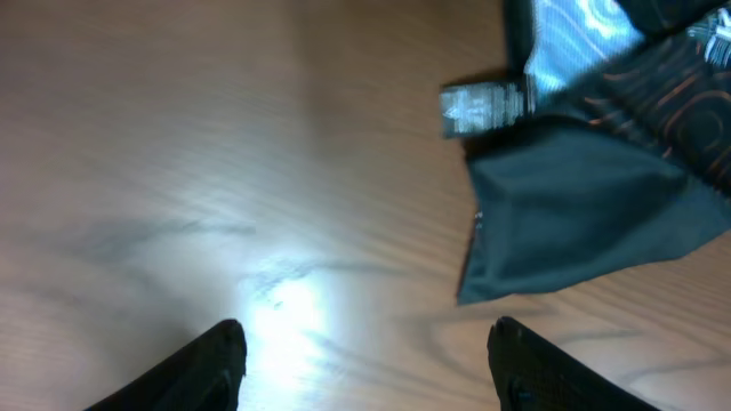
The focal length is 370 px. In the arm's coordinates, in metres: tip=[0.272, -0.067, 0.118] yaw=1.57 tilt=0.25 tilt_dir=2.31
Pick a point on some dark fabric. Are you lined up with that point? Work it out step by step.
Dark fabric: at (602, 182)
Going straight down, the gripper lands at: (326, 199)
Gap right in the picture ≈ 0.181 m
Gap up in the picture ≈ 0.007 m
Picture right, in the arm's axes = (cos(yaw), sin(yaw)) = (cos(1.57), sin(1.57)) = (0.001, 1.000)
Picture up, in the arm's axes = (-sin(yaw), cos(yaw)) = (-1.000, 0.001)
Move = gap right * picture right + gap up * picture up = 0.181 * (0.001, 1.000) + 0.007 * (-1.000, 0.001) = (-0.007, 0.181) m
Goal = tip + move = (0.272, -0.067) + (-0.007, 0.181) = (0.265, 0.114) m
Length of the move = sqrt((-0.007)^2 + 0.181^2) = 0.181 m
Lined up (within 0.02 m)? 0.181 >= 0.02, so no
